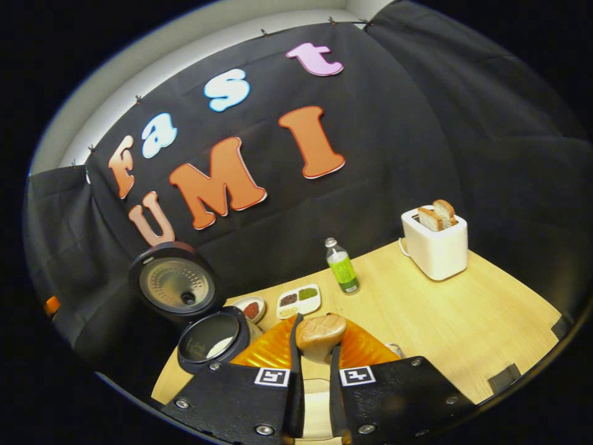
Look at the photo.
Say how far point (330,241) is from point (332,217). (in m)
0.235
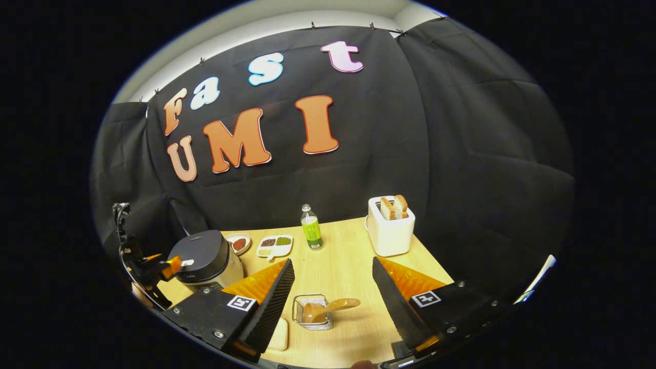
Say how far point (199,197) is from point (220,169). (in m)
0.306
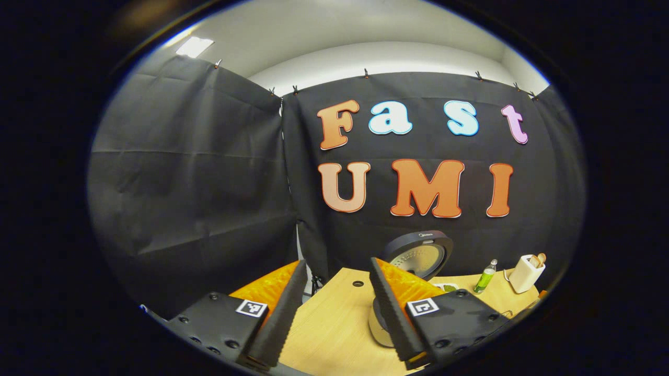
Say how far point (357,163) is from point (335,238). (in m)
0.569
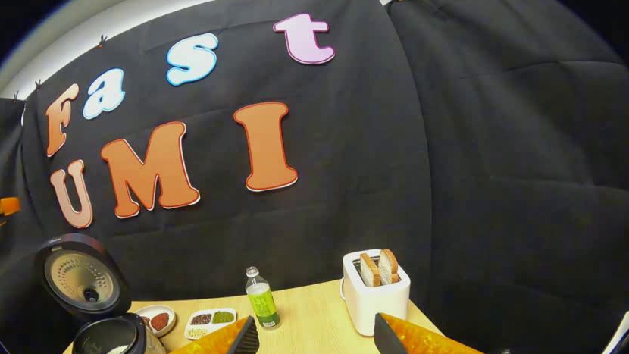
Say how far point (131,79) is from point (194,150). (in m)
0.449
